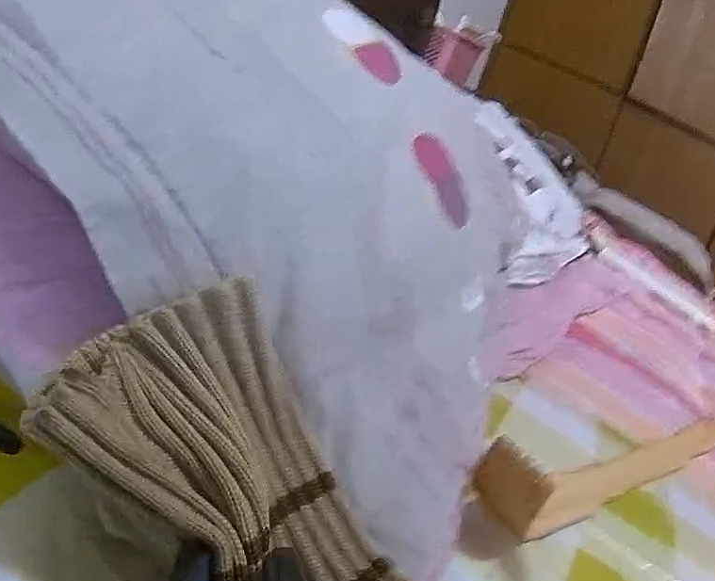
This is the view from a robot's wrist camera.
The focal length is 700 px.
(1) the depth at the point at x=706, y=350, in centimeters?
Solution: 75.1 centimeters
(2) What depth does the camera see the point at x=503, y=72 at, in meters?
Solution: 2.118 meters
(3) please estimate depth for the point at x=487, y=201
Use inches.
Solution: 13.1 inches
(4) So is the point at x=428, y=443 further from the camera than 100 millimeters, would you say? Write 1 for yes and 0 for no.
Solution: 1
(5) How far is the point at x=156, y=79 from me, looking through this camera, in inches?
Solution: 7.8 inches
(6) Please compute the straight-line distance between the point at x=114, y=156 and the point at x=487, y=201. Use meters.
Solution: 0.198 meters
